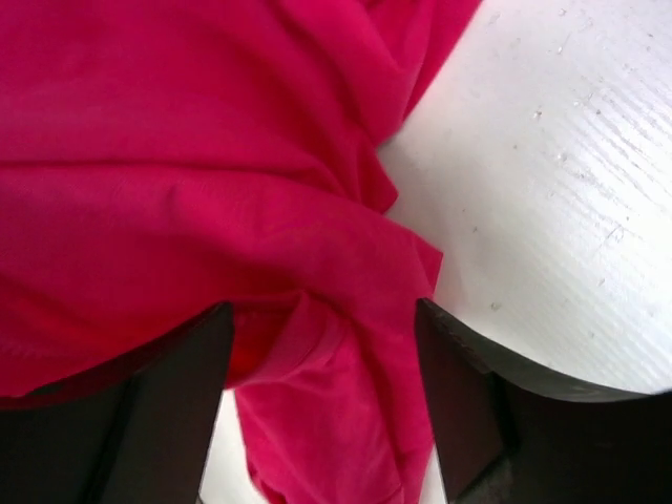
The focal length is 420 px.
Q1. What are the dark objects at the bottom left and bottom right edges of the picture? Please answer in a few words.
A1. Black gripper fingers

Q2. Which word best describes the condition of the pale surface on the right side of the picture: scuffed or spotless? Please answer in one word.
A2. Scuffed

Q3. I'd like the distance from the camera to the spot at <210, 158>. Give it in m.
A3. 0.161 m

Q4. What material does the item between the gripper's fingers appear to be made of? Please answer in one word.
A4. Fabric

